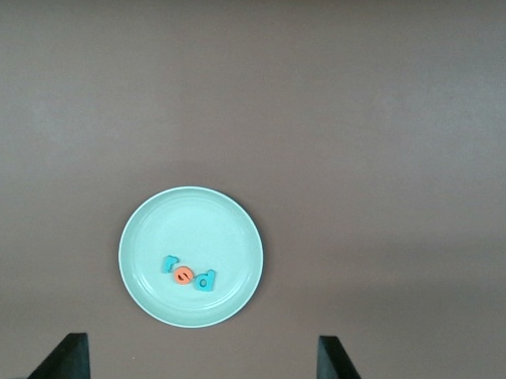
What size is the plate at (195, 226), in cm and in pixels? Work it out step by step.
Actual span ≈ 19.9 cm
Edges: (118, 257), (262, 257)
Apparent span = 262 − 118 = 144 px
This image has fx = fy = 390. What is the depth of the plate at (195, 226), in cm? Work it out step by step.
Distance = focal length × actual span ÷ apparent span = 390 × 19.9 ÷ 144 = 53.9 cm
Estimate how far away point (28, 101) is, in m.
0.55
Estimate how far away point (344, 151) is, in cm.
54.2
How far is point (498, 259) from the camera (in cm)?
55.1
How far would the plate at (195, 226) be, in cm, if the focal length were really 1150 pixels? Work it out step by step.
Distance = focal length × actual span ÷ apparent span = 1150 × 19.9 ÷ 144 = 158.9 cm
